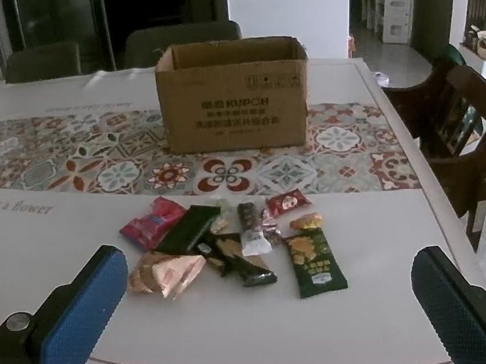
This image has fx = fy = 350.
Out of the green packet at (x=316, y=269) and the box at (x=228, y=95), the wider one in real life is the box.
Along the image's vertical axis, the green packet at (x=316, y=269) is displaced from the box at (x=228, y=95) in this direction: down.
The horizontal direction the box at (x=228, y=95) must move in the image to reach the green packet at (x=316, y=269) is right.
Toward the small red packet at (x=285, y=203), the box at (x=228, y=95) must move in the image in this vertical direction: down.
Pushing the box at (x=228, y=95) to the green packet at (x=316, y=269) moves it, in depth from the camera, closer
